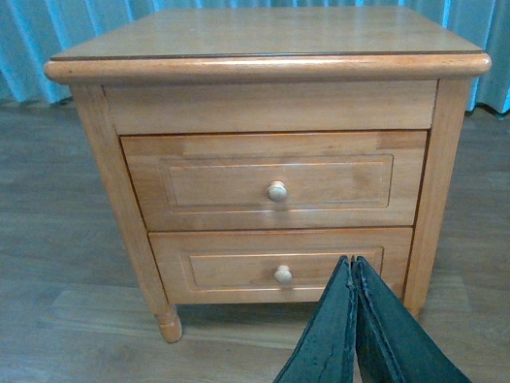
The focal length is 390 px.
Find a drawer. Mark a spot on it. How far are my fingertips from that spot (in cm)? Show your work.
Where the fingertips would meet: pixel (341, 265), depth ~ 10.0 cm
Drawer: pixel (206, 266), depth ~ 55.9 cm
Ahead = object depth - fingertip depth = 55.9 - 10.0 = 45.9 cm
Right of the fingertips ~ -16.1 cm
Down from the fingertips ~ 10.5 cm
Distance = sqrt(ahead**2 + right**2 + down**2) = sqrt(45.9**2 + (-16.1)**2 + 10.5**2) = 49.8 cm
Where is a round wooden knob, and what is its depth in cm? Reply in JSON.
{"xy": [283, 274], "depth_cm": 55.2}
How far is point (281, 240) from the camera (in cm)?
53.5
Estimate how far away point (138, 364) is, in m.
0.635
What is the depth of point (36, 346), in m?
0.669
